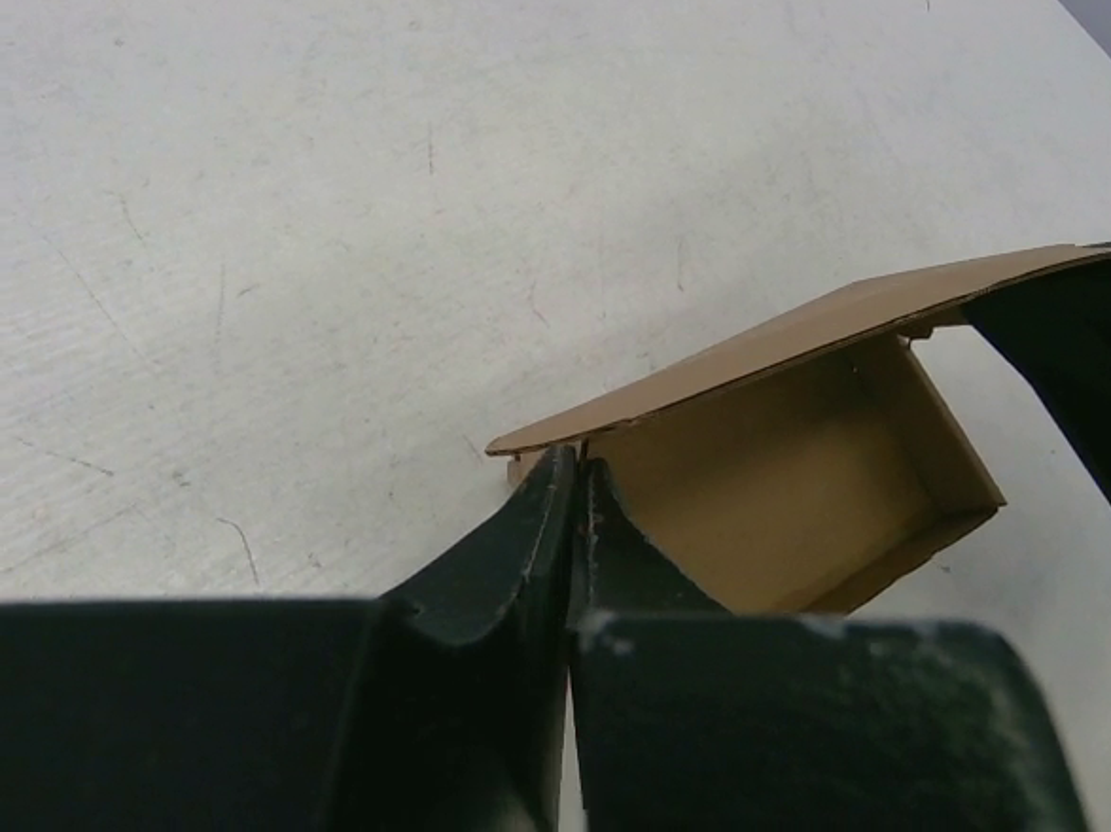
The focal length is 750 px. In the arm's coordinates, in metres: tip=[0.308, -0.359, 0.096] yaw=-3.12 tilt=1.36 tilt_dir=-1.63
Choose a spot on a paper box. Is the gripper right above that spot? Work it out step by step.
Paper box: at (793, 473)
Where the gripper would land: (487, 557)
Error right in the image ≈ 0.107 m
Error up in the image ≈ 0.040 m
Image right, in the arm's axes = (cos(yaw), sin(yaw)) = (cos(-3.12), sin(-3.12)) = (-1.000, -0.022)
Image up, in the arm's axes = (-sin(yaw), cos(yaw)) = (0.022, -1.000)
Move = error right * image right + error up * image up = 0.107 * (-1.000, -0.022) + 0.040 * (0.022, -1.000) = (-0.106, -0.042) m
New position = tip + move = (0.308, -0.359) + (-0.106, -0.042) = (0.202, -0.401) m
Length of the move = sqrt((-0.106)^2 + (-0.042)^2) = 0.114 m
Lined up (within 0.02 m)? 0.114 >= 0.02, so no
